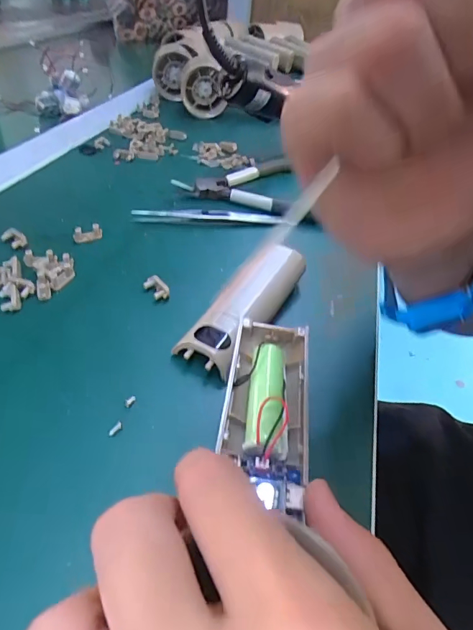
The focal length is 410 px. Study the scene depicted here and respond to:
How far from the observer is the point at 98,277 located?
261 millimetres

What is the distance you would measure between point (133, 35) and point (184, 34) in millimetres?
377

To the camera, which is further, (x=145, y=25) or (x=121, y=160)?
(x=145, y=25)

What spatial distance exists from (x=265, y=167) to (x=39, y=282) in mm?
238

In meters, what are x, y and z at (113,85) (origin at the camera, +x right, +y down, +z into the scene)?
(-0.259, -0.484, 0.856)

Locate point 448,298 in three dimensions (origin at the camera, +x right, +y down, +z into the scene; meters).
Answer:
(0.113, -0.009, 0.217)

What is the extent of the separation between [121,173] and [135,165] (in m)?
0.019

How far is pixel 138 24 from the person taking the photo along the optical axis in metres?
0.802

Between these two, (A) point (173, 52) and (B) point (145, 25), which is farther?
(B) point (145, 25)

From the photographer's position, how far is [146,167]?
38.0 cm

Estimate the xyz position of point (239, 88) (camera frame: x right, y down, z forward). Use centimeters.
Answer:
(0.2, -19.5, 35.1)

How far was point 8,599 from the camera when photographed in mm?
157

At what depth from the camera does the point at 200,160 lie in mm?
403

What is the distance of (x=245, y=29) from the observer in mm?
708

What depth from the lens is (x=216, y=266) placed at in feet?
0.924

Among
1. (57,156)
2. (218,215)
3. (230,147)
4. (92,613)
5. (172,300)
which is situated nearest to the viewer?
(92,613)

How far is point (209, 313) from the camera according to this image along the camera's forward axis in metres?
0.229

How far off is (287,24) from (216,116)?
43.0 centimetres

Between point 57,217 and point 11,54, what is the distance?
79.0 centimetres

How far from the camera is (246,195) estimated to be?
343mm

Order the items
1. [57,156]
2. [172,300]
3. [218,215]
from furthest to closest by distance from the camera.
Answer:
[57,156]
[218,215]
[172,300]

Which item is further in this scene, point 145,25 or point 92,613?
point 145,25

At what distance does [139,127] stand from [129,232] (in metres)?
0.198
